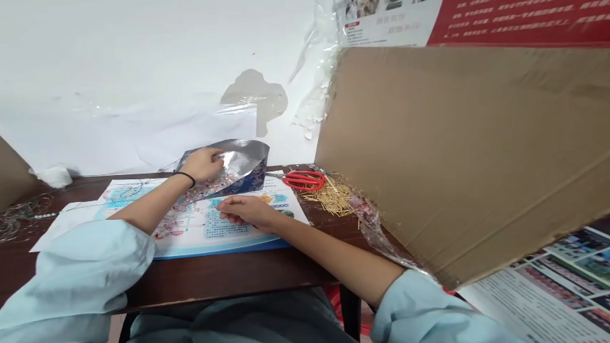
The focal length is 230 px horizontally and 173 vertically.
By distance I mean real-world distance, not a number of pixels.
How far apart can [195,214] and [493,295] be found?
45.7cm

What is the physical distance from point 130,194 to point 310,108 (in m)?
0.485

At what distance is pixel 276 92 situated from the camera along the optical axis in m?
0.493

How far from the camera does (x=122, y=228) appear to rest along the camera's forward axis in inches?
8.55

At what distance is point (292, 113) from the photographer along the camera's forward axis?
54.1 centimetres

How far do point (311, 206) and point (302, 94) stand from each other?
0.322m

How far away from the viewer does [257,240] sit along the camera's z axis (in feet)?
1.226

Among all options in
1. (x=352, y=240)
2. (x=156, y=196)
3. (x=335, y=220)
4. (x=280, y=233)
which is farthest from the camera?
(x=335, y=220)

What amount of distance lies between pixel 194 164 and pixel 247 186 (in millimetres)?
138

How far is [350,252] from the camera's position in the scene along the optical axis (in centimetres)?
31.3

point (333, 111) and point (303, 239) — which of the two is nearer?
point (303, 239)

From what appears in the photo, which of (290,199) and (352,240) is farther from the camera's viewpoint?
(290,199)

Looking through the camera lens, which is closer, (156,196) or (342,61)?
(156,196)

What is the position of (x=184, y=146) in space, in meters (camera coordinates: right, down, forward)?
(-0.280, -0.078, 0.488)

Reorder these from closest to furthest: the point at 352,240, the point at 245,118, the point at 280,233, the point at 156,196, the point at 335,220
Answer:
the point at 156,196
the point at 280,233
the point at 352,240
the point at 335,220
the point at 245,118

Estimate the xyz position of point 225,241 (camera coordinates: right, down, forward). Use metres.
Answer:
(-0.134, 0.157, 0.359)

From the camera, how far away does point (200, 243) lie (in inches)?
13.49

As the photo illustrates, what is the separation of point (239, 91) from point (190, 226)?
373 mm

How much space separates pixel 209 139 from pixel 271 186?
0.667 feet

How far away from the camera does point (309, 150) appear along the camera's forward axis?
62.9 centimetres

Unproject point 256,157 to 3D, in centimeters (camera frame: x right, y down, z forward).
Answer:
(-12.4, -4.8, 55.8)

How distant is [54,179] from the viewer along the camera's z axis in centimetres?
40.4

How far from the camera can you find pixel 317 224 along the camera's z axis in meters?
0.434
